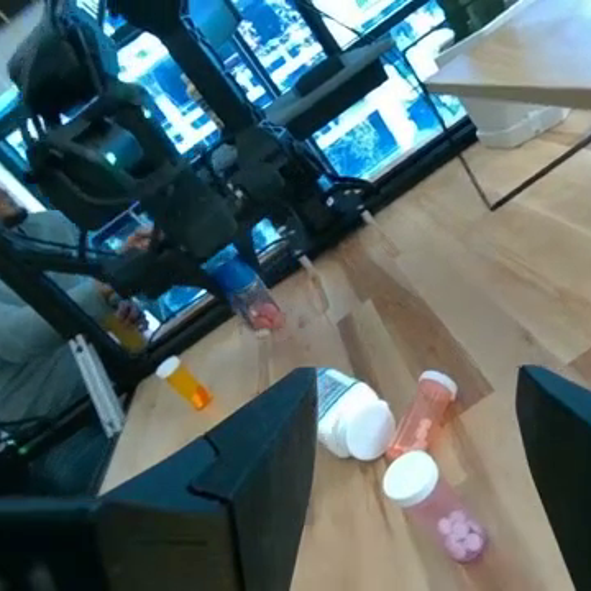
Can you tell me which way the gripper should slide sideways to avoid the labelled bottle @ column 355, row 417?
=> Right.
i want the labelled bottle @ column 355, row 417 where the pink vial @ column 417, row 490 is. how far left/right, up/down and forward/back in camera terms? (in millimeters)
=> Right: 32 millimeters, down: 6 millimeters and back: 115 millimeters.
